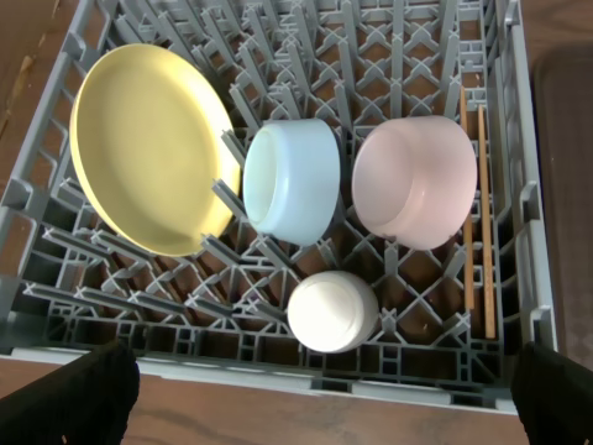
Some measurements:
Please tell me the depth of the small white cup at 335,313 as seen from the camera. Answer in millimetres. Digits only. 289
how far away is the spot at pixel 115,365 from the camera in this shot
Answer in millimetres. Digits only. 94
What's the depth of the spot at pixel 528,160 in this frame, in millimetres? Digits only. 302
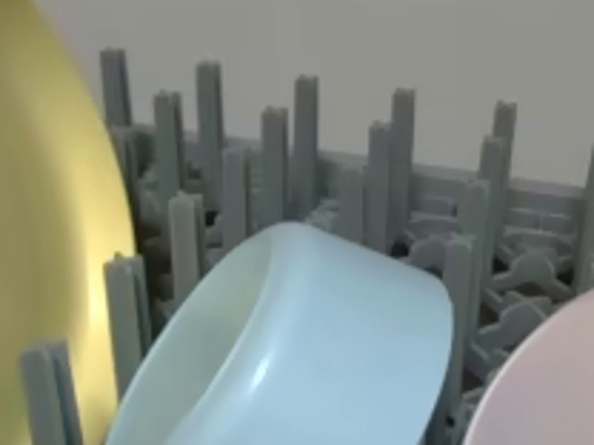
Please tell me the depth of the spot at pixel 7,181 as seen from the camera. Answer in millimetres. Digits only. 342
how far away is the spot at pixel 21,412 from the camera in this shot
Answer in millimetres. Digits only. 314
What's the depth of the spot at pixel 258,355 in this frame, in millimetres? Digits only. 227
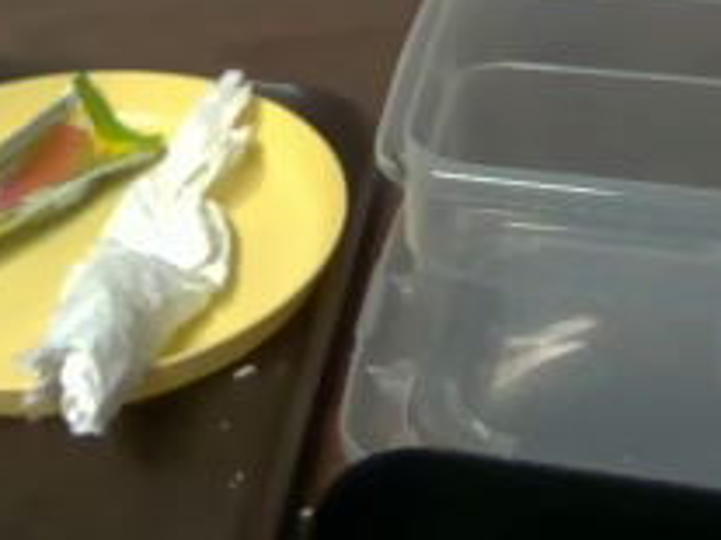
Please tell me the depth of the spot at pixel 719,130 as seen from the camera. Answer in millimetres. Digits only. 367
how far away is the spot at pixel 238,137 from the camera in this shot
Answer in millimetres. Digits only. 414
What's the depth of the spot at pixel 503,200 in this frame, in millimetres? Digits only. 264
